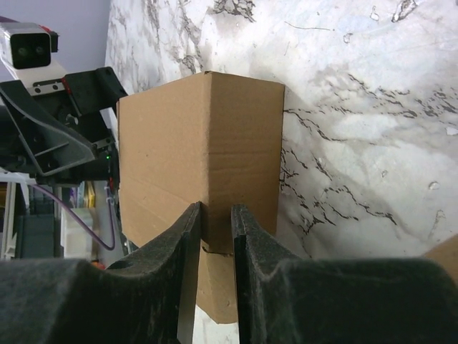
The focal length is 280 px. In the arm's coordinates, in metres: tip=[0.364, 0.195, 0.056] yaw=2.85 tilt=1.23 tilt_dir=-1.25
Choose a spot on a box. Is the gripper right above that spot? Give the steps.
Box: at (201, 134)
Where the gripper would land: (220, 207)
Gap right in the picture: about 0.001 m
Gap up in the picture: about 0.038 m
Picture right, in the arm's axes = (cos(yaw), sin(yaw)) = (cos(2.85), sin(2.85)) = (-0.958, 0.287)
Picture up, in the arm's axes = (-sin(yaw), cos(yaw)) = (-0.287, -0.958)
Move = gap right * picture right + gap up * picture up = 0.001 * (-0.958, 0.287) + 0.038 * (-0.287, -0.958) = (-0.012, -0.036) m
Target = tip + move = (0.364, 0.195) + (-0.012, -0.036) = (0.352, 0.159) m
Length of the move = sqrt((-0.012)^2 + (-0.036)^2) = 0.038 m
Lined up (within 0.02 m)? 0.038 >= 0.02, so no
